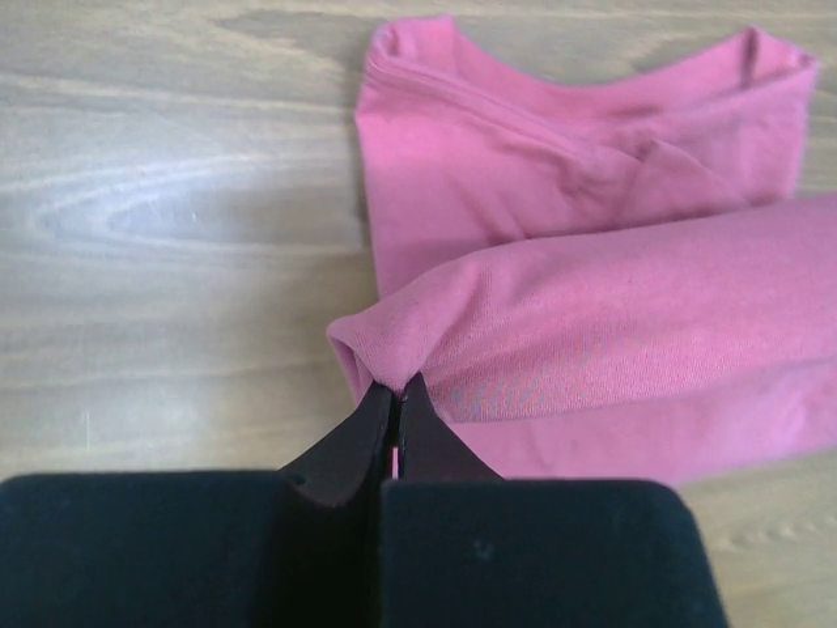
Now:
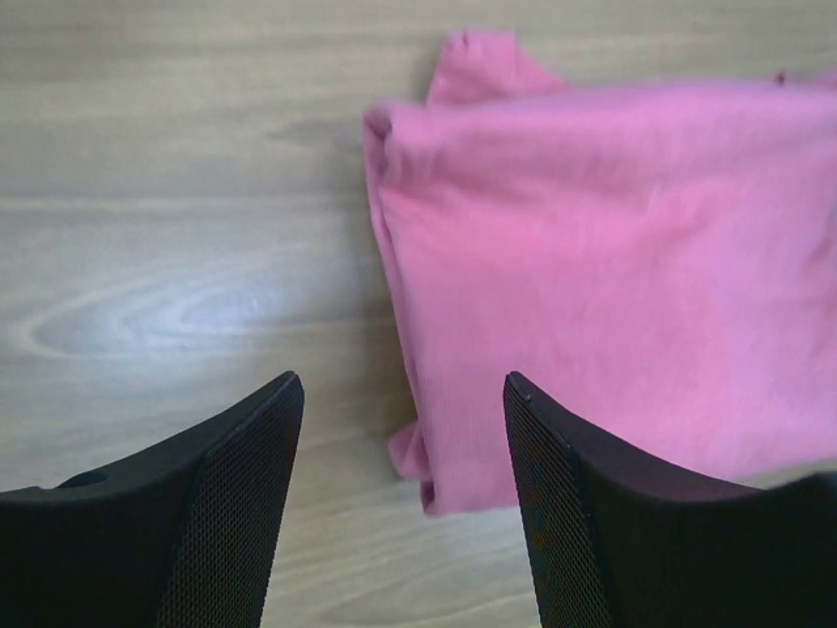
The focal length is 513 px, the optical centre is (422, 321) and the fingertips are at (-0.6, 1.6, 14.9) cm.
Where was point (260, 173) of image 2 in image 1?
[207, 66]
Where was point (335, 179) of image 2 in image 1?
[296, 86]
